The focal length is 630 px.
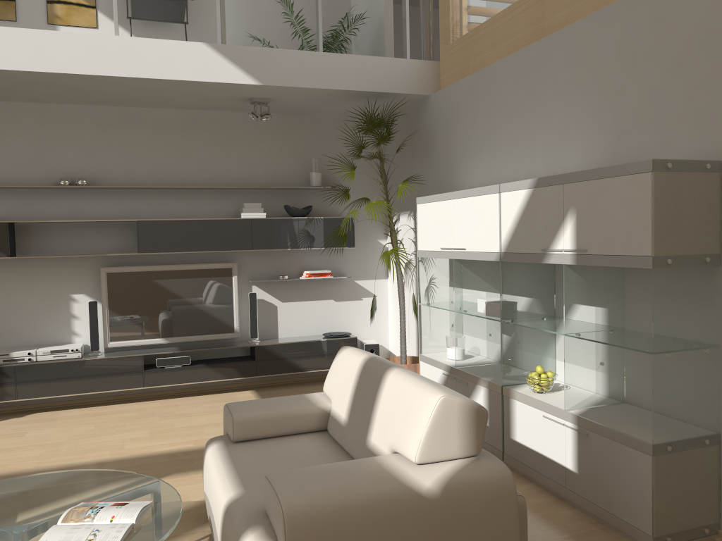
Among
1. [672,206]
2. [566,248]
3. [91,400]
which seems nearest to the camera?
[672,206]

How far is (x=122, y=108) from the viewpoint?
5713 mm

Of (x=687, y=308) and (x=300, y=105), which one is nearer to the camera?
(x=687, y=308)

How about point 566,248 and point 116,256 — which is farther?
point 116,256

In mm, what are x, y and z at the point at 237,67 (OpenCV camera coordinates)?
(-978, -1617, 4969)

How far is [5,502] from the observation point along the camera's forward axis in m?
2.63

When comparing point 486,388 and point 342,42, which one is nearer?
point 486,388

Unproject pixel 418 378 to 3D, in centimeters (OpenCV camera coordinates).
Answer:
(24, 46, 264)

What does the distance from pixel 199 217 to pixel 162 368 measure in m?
1.45

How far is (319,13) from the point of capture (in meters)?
5.22

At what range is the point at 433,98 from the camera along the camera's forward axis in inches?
217

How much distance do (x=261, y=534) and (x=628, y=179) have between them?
2155 mm

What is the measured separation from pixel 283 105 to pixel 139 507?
417 cm

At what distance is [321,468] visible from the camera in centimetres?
238

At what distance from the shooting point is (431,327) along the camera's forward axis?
16.6 feet

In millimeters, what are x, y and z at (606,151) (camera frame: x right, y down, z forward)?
(1382, -672, 3517)

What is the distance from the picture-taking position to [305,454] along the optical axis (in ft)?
9.71

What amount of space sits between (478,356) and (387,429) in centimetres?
206

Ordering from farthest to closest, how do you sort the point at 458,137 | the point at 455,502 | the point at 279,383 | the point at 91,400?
the point at 279,383
the point at 91,400
the point at 458,137
the point at 455,502

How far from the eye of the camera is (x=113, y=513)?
2.42m

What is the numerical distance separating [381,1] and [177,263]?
3.50 meters

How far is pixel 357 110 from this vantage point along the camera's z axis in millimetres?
5647

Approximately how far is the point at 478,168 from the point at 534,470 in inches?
90.4
